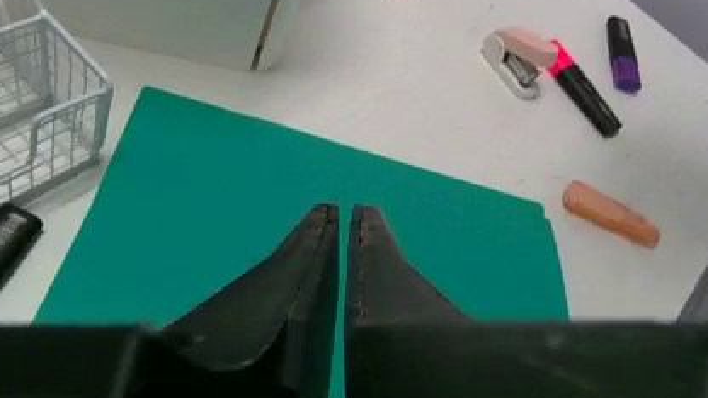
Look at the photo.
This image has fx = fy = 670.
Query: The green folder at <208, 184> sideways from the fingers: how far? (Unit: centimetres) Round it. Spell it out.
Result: Ten centimetres to the left.
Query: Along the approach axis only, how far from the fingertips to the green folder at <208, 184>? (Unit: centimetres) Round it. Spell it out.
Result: Seventeen centimetres.
